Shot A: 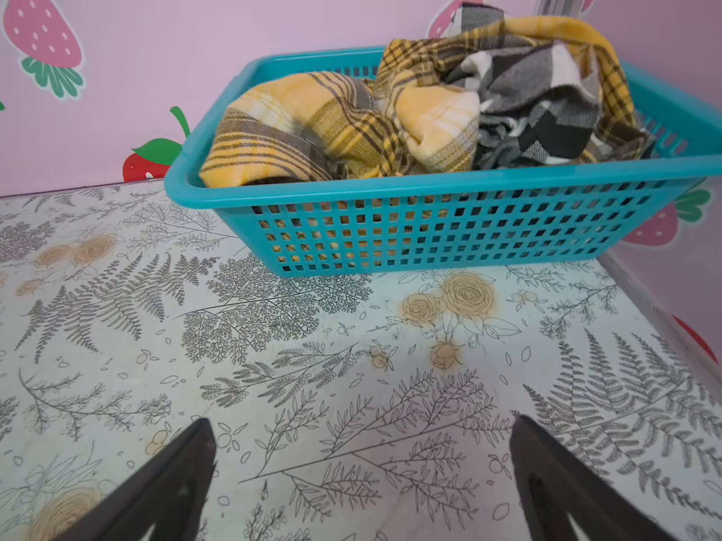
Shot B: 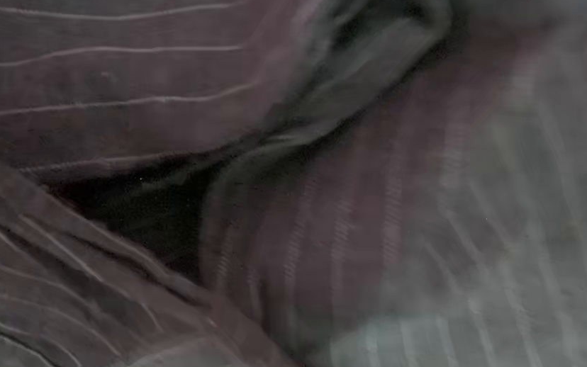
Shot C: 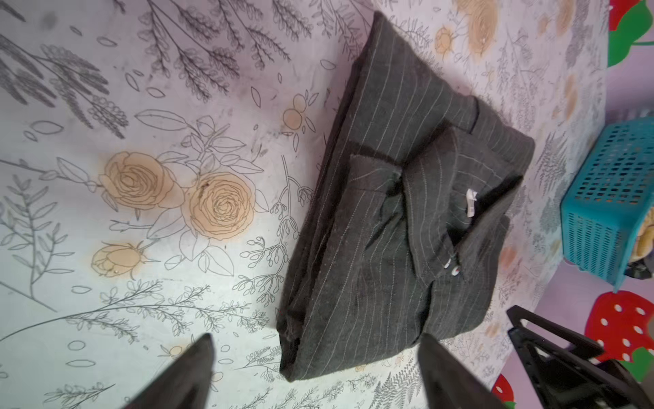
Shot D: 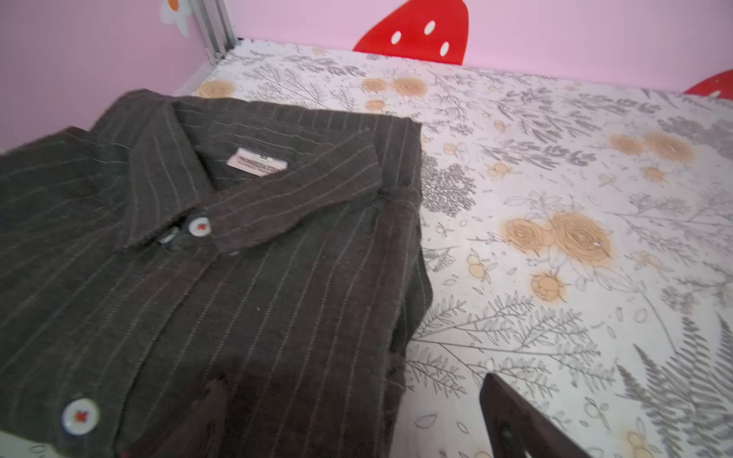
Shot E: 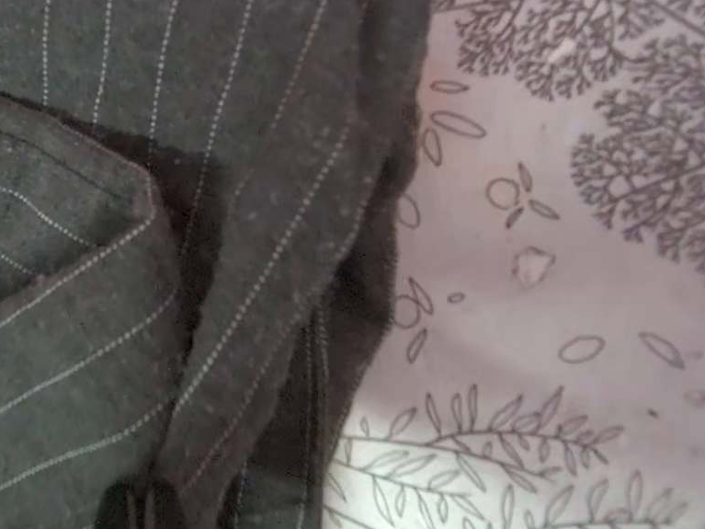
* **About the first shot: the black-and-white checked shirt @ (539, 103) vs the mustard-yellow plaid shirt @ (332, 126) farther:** the mustard-yellow plaid shirt
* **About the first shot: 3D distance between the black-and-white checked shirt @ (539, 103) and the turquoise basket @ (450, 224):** 0.080 meters
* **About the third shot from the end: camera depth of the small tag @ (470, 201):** 0.200 meters
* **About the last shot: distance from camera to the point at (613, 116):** 0.133 meters
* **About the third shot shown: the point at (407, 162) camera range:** 0.164 meters
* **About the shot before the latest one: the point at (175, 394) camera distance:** 0.103 meters
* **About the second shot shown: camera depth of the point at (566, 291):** 0.145 meters
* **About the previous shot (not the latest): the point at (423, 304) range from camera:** 0.152 meters
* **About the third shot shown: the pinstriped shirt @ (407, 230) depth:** 0.177 meters
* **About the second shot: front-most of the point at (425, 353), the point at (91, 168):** the point at (91, 168)
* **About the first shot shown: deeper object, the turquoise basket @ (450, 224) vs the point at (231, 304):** the point at (231, 304)
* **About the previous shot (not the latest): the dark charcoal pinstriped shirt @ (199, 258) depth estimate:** 0.134 meters
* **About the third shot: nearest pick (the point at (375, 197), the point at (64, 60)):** the point at (64, 60)
